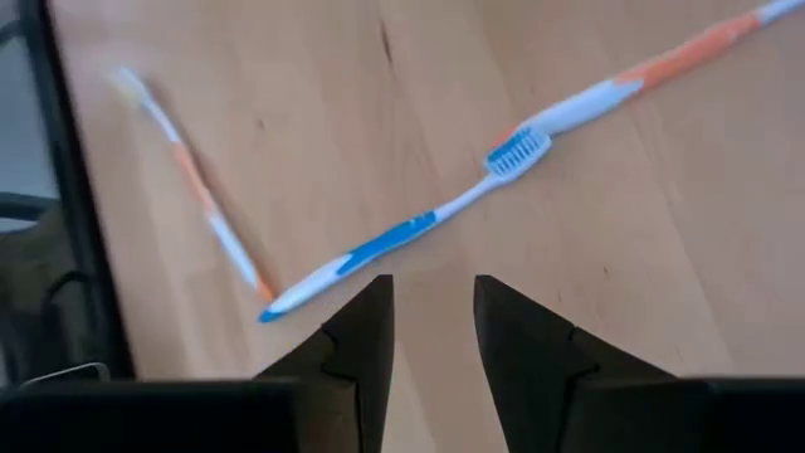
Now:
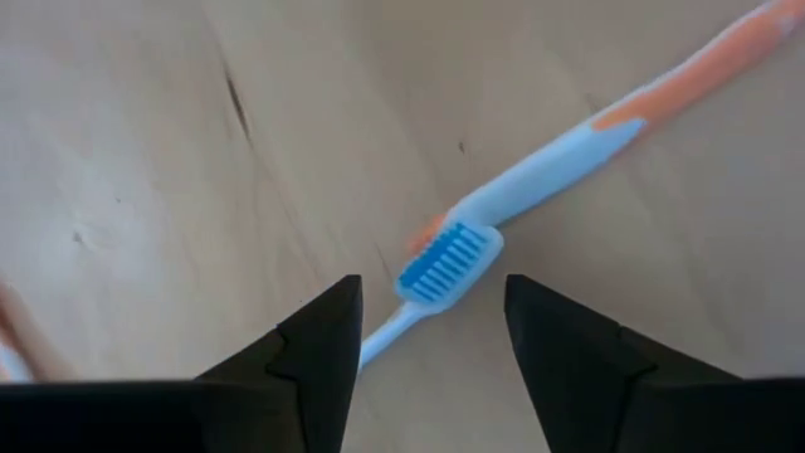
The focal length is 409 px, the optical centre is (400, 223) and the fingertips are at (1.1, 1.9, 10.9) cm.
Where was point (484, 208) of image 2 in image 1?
[543, 123]
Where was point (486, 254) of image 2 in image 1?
[541, 148]
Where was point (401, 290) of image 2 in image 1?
[488, 164]
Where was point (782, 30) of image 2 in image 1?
[730, 40]
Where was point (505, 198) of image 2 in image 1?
[555, 119]
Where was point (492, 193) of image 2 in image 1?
[548, 115]
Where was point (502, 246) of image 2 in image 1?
[550, 146]
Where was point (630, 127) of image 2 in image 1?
[636, 85]
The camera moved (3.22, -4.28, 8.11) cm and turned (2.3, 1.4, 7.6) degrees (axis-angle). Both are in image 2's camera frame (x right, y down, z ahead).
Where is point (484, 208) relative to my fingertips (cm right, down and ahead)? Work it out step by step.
Match in image 1: (543, 123)
Lens distortion: small
With the camera's turn undone = (543, 123) rotated by (-2.3, -1.4, -7.6) degrees = (517, 124)
Disparity in y = 124 - 208 = -84 px
Pixels from centre = 124 - 223 = -99 px
Depth = (focal length · move down - pixels from centre · move ahead) / disparity = (409 · (-4.28) - (-99) · 8.11) / (-84) = (-1750.52 - (-802.89)) / (-84) = -947.63 / (-84) = 11.3 cm
Right of the camera = (x - centre x) · depth / focal length = (484 - 400) · 11.3 / 409 = 2.3 cm
Down from the camera = (y - centre y) · depth / focal length = (208 - 223) · 11.3 / 409 = -0.4 cm
Offset = (right, down, depth) - fingertips = (2.3, -0.4, 11.3) - (1.1, 1.9, 10.9) = (1.2, -2.3, 0.4) cm
Between the fingers? no
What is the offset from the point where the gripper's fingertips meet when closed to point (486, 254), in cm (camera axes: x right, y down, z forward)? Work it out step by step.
Match in image 1: (541, 148)
Lens distortion: small
With the camera's turn undone = (541, 148) rotated by (-2.3, -1.4, -7.6) degrees = (519, 148)
Disparity in y = 148 - 254 = -106 px
Pixels from centre = 148 - 223 = -75 px
Depth = (focal length · move down - pixels from centre · move ahead) / disparity = (409 · (-4.28) - (-75) · 8.11) / (-106) = (-1750.52 - (-608.25)) / (-106) = -1142.27 / (-106) = 10.8 cm
Right of the camera = (x - centre x) · depth / focal length = (486 - 400) · 10.8 / 409 = 2.3 cm
Down from the camera = (y - centre y) · depth / focal length = (254 - 223) · 10.8 / 409 = 0.8 cm
Offset = (right, down, depth) - fingertips = (2.3, 0.8, 10.8) - (1.1, 1.9, 10.9) = (1.2, -1.1, -0.1) cm
Between the fingers? yes
